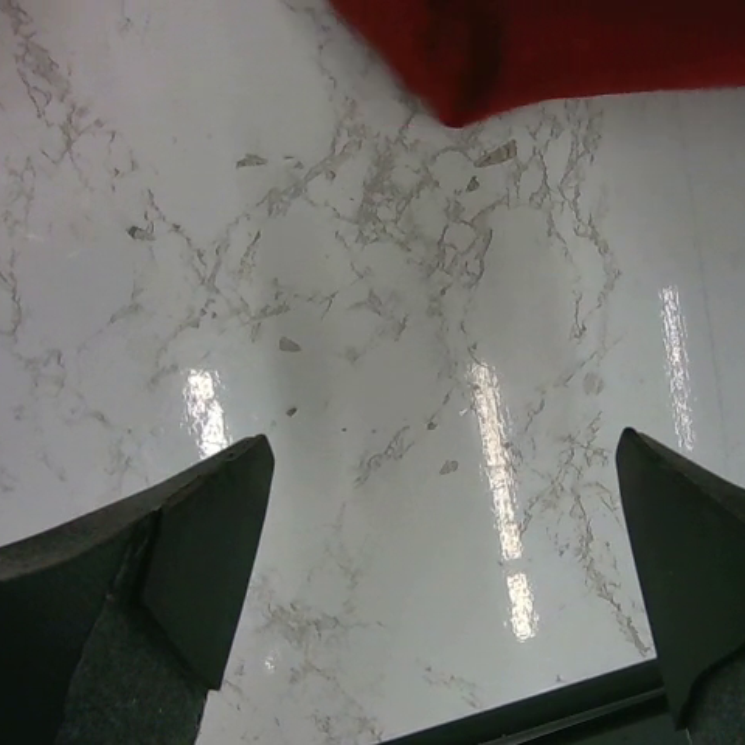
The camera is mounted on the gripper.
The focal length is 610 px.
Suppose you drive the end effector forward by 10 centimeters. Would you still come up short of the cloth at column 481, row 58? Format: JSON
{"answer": true}
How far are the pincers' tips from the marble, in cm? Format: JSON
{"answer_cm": 20.0}
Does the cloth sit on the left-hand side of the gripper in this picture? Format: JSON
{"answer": false}
